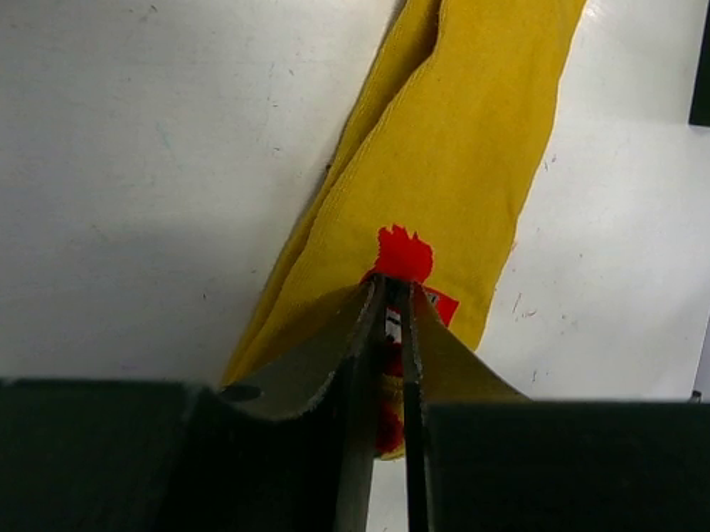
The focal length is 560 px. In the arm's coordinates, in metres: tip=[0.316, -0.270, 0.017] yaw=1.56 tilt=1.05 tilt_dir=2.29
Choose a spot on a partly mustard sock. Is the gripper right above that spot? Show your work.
Partly mustard sock: pixel (420, 199)
Going straight down, the gripper lands at: (391, 291)
Offset right in the image ≈ 0.014 m
Offset up in the image ≈ 0.022 m
Image right, in the arm's axes = (cos(yaw), sin(yaw)) = (cos(1.56), sin(1.56)) = (0.011, 1.000)
Image up, in the arm's axes = (-sin(yaw), cos(yaw)) = (-1.000, 0.011)
Move = offset right × image right + offset up × image up = 0.014 × (0.011, 1.000) + 0.022 × (-1.000, 0.011) = (-0.022, 0.014) m
Target = tip + move = (0.316, -0.270) + (-0.022, 0.014) = (0.294, -0.256) m
Length of the move = √((-0.022)² + 0.014²) = 0.026 m
Lined up (within 0.02 m)? 0.026 ≥ 0.02, so no
